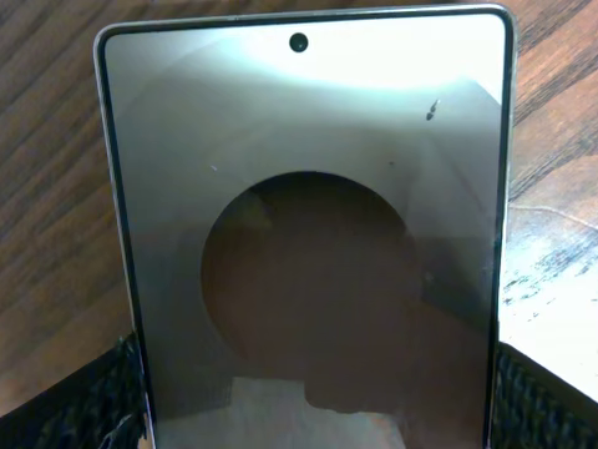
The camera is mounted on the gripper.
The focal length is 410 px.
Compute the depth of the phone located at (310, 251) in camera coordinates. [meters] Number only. 0.078
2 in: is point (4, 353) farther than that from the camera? Yes.
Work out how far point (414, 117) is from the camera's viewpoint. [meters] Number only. 0.069
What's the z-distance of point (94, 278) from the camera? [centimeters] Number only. 9.3
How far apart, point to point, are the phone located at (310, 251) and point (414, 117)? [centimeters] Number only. 3.1
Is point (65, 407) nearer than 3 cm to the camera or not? No.
